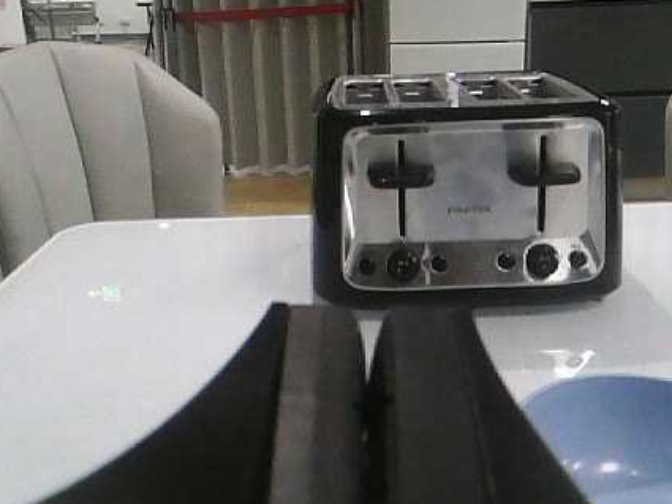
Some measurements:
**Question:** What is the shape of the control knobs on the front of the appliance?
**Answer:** Round

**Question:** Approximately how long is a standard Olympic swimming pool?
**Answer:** A standard Olympic swimming pool is 50 metres long.

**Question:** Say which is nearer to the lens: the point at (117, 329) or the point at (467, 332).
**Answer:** the point at (467, 332)

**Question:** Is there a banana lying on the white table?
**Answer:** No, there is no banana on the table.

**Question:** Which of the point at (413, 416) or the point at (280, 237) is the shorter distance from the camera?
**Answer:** the point at (413, 416)

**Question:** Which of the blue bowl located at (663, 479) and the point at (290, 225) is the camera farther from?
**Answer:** the point at (290, 225)

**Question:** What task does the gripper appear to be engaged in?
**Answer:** The gripper appears to be approaching or preparing to operate the toaster on the table.

